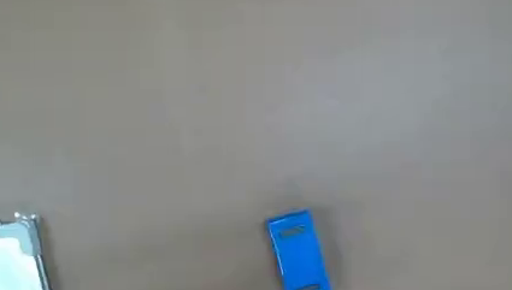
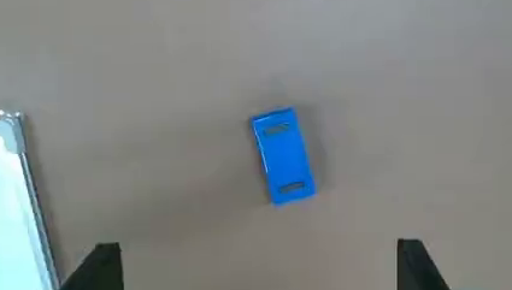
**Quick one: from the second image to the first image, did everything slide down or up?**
down

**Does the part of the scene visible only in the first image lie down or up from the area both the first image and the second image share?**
up

